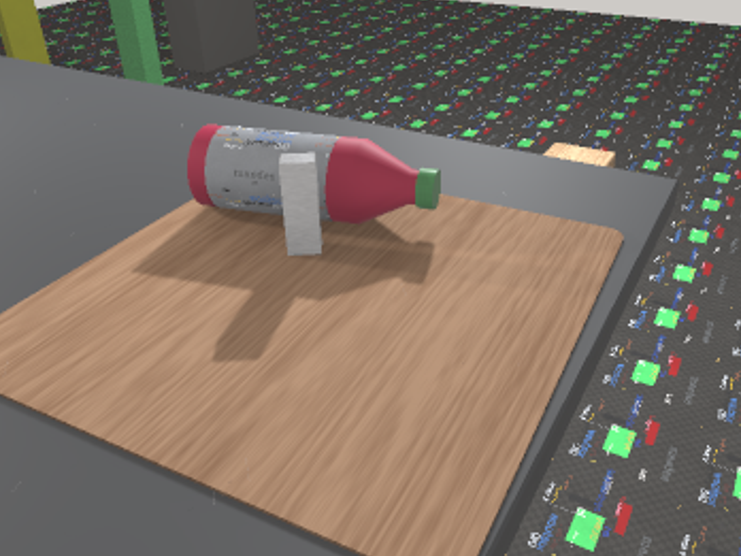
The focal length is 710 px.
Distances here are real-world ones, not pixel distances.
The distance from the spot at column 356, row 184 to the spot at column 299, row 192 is 4.6 centimeters.
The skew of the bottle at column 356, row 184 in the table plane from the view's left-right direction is 17 degrees.
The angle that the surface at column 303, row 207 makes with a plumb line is 0 degrees.
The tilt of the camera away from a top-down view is 58 degrees.
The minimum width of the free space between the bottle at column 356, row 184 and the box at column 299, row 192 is 0.9 centimeters.
